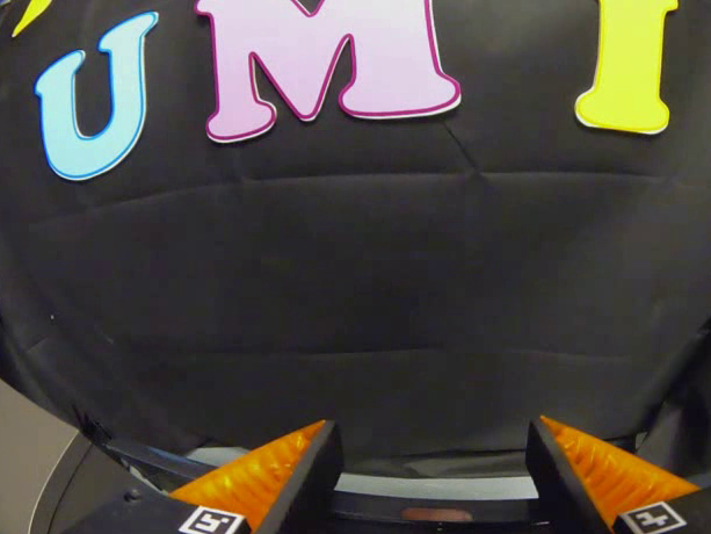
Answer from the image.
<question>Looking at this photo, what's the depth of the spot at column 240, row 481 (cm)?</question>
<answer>9.8 centimeters</answer>
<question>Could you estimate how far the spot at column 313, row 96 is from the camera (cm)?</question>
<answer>49.9 centimeters</answer>
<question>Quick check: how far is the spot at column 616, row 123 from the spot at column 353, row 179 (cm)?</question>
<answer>42.9 centimeters</answer>
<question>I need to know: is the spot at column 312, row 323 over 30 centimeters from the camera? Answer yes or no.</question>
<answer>Yes</answer>
